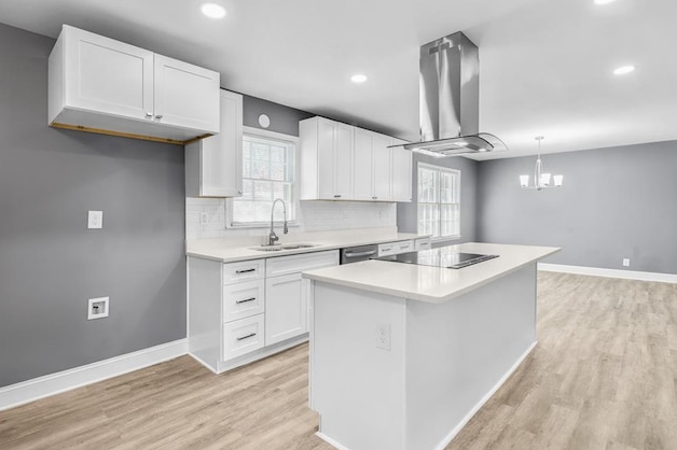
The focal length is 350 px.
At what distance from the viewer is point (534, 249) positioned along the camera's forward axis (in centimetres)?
319

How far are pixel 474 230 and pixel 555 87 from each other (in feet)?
16.7

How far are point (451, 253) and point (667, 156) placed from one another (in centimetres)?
575

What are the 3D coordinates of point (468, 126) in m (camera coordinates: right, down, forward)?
(0.96, -0.72, 2.59)

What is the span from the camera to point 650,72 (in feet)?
9.83

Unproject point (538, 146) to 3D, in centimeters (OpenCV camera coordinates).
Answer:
(355, -139, 625)

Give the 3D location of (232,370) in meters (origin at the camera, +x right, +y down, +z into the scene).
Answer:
(-0.84, 1.15, 2.80)

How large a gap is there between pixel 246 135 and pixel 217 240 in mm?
1095

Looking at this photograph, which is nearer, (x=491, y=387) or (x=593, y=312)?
(x=491, y=387)

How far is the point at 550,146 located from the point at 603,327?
3679mm

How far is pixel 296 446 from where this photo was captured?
1889mm

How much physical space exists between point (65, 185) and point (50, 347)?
3.64 ft

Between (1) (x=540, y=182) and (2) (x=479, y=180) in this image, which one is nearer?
(1) (x=540, y=182)

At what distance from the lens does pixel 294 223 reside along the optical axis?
13.0 feet

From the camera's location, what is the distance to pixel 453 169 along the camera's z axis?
23.5 feet

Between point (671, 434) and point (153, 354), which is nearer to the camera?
point (671, 434)

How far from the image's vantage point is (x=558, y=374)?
274 cm

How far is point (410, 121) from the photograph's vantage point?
453cm

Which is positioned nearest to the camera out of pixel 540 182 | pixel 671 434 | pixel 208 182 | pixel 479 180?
pixel 671 434

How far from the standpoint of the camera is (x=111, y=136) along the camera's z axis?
105 inches

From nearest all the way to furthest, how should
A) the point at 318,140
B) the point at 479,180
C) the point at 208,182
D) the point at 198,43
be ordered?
1. the point at 198,43
2. the point at 208,182
3. the point at 318,140
4. the point at 479,180

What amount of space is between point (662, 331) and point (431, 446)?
136 inches

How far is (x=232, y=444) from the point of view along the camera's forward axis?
1.90 m
